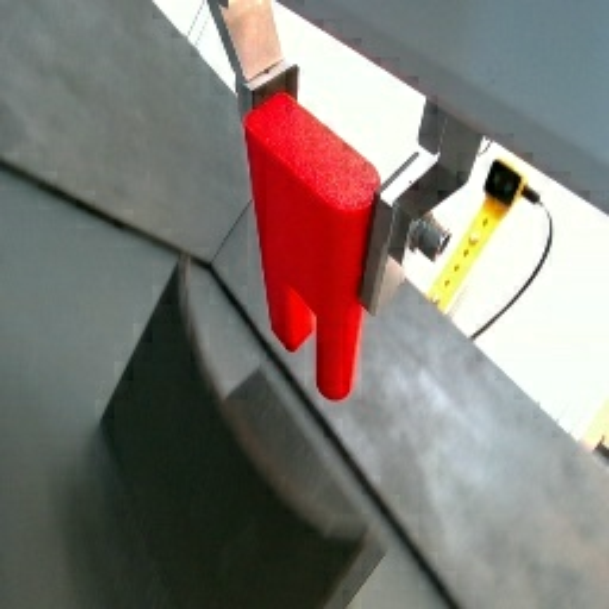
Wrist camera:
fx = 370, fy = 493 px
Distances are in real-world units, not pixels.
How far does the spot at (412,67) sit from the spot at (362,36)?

0.013 meters

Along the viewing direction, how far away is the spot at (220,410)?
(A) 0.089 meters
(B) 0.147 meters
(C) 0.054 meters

B

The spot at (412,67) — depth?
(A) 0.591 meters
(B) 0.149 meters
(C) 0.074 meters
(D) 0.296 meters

C

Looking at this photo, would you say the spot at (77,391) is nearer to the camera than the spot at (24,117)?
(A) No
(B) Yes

B

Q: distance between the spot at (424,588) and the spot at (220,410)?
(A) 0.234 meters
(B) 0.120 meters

A

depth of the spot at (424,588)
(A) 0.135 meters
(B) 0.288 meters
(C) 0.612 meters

B

